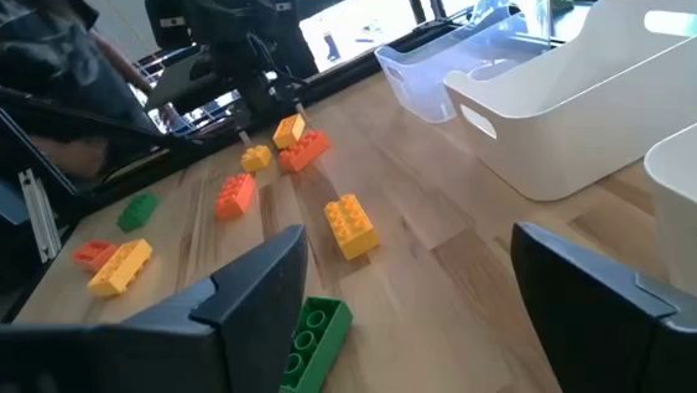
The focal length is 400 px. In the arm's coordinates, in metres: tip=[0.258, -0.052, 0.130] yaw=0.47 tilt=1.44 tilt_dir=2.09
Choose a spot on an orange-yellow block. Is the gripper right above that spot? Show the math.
Orange-yellow block: pixel (110, 282)
Going straight down, the gripper lands: below the image
Gap right in the image ≈ -0.355 m
Gap up in the image ≈ 0.225 m
Image right, in the arm's axes = (cos(yaw), sin(yaw)) = (cos(0.47), sin(0.47)) = (0.892, 0.453)
Image up, in the arm's axes = (-sin(yaw), cos(yaw)) = (-0.453, 0.892)
Move = gap right · image right + gap up · image up = -0.355 · (0.892, 0.453) + 0.225 · (-0.453, 0.892) = (-0.419, 0.040) m
Goal = tip + move = (0.258, -0.052) + (-0.419, 0.040) = (-0.161, -0.012) m
Distance to move = √((-0.419)² + 0.040²) = 0.421 m
Lined up (within 0.02 m)? 0.421 ≥ 0.02, so no
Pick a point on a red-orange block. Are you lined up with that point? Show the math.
Red-orange block: pixel (300, 155)
Going straight down, the gripper lands: below the image
Gap right in the image ≈ -0.160 m
Gap up in the image ≈ 0.382 m
Image right, in the arm's axes = (cos(yaw), sin(yaw)) = (cos(0.47), sin(0.47)) = (0.892, 0.453)
Image up, in the arm's axes = (-sin(yaw), cos(yaw)) = (-0.453, 0.892)
Move = gap right · image right + gap up · image up = -0.160 · (0.892, 0.453) + 0.382 · (-0.453, 0.892) = (-0.316, 0.268) m
Goal = tip + move = (0.258, -0.052) + (-0.316, 0.268) = (-0.058, 0.216) m
Distance to move = √((-0.316)² + 0.268²) = 0.414 m
Lined up (within 0.02 m)? 0.414 ≥ 0.02, so no
